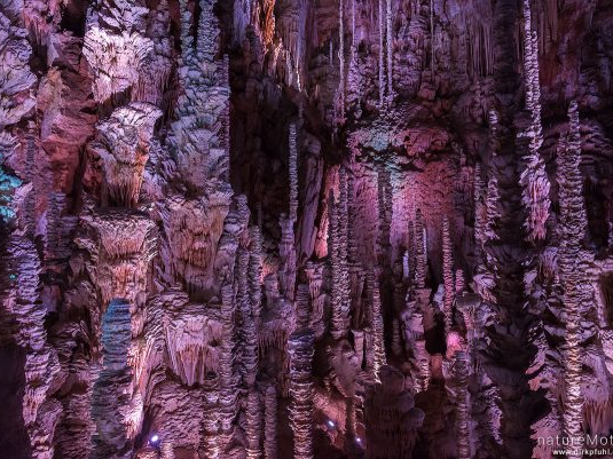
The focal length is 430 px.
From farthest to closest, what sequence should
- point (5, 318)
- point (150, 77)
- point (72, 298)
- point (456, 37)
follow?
point (456, 37), point (72, 298), point (150, 77), point (5, 318)

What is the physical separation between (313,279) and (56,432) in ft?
25.6

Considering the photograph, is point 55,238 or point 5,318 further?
point 55,238

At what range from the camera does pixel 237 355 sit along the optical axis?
27.5 feet

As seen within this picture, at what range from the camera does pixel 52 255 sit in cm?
975

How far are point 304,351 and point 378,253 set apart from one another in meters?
9.43

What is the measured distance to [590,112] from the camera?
13885 mm

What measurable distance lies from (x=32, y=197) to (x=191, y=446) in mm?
5709

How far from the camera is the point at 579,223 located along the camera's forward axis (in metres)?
7.14

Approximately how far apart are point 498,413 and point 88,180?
11081 mm

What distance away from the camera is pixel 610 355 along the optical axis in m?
6.44

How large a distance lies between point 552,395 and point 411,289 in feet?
16.8

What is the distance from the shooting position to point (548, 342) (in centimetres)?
939

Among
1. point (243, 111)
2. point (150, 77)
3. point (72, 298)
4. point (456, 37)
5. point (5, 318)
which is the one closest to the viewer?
point (5, 318)

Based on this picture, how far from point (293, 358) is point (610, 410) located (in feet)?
22.5

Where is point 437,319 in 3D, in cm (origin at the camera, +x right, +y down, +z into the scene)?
(426, 296, 1416)

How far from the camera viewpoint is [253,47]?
1387 centimetres

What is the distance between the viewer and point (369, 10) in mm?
17007

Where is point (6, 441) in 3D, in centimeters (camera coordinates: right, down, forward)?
(-227, 161, 320)

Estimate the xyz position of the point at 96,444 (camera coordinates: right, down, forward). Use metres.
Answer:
(-2.16, 2.22, 4.38)

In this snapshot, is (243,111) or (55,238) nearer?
(55,238)

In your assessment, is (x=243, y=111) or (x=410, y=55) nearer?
(x=243, y=111)

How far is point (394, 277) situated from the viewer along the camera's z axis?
1490cm
